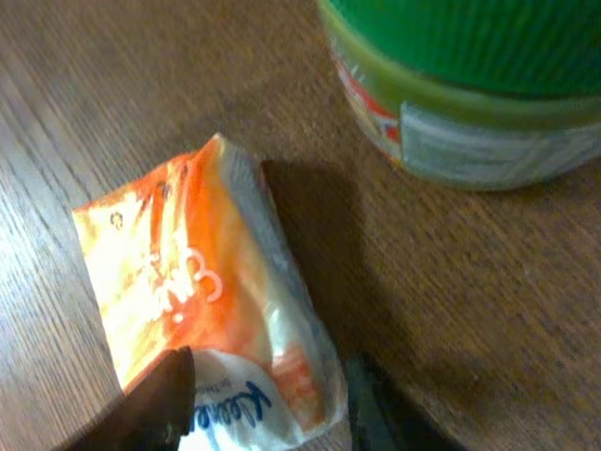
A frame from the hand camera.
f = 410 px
Prompt: Which of the spot at pixel (292, 410) or the spot at pixel (362, 193) is the shorter distance from the camera?
Response: The spot at pixel (292, 410).

Prompt: Depth to the spot at pixel (61, 261), please. (in inches)
Response: 5.4 inches.

Prompt: Give me the direct distance from the spot at pixel (274, 218) to the spot at pixel (174, 60). (in inches)
Response: 2.7 inches.

Prompt: Of the two, the spot at pixel (274, 218) and the spot at pixel (174, 60), which one is farther back?
Response: The spot at pixel (174, 60).

